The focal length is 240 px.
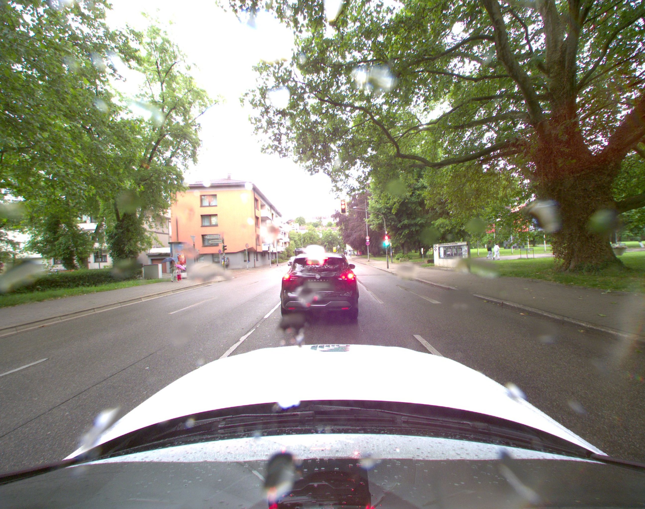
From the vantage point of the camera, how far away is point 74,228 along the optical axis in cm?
1786

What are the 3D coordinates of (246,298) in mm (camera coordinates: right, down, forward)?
(-3028, 1670, 9079)

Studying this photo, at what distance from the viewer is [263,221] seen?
4383 cm

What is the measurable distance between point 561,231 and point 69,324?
17.2 meters

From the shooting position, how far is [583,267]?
9301 millimetres

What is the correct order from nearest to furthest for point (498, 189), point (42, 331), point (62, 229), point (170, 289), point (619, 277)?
point (42, 331) → point (619, 277) → point (170, 289) → point (498, 189) → point (62, 229)

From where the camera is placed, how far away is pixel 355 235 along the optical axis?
5422 centimetres

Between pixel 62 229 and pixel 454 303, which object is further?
pixel 62 229

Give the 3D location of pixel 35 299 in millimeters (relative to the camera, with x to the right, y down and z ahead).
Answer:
(-11638, 1823, 9626)

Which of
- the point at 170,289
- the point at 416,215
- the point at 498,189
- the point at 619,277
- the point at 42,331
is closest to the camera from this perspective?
the point at 42,331

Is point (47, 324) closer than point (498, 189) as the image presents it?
Yes

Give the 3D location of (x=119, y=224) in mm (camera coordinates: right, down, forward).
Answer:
(-14258, -1939, 16602)

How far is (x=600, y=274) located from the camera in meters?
8.49

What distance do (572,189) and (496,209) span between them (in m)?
8.81

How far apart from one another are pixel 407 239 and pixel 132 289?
29.6 meters

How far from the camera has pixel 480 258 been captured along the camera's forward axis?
2740 centimetres

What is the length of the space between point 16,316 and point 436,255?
74.9ft

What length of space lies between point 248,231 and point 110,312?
2648cm

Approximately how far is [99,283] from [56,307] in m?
8.69

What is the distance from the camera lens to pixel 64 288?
13014mm

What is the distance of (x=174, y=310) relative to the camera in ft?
25.5

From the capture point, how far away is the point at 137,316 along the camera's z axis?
707 centimetres

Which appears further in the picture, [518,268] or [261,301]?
[518,268]
